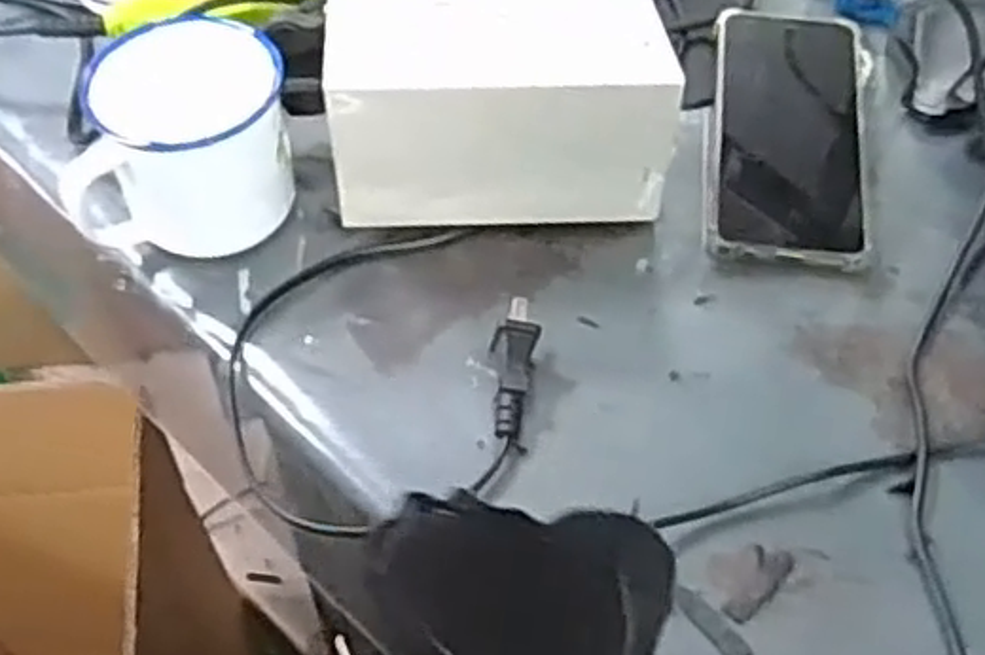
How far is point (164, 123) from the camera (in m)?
0.50
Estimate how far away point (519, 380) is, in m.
0.49
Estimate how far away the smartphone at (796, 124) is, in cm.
59.3
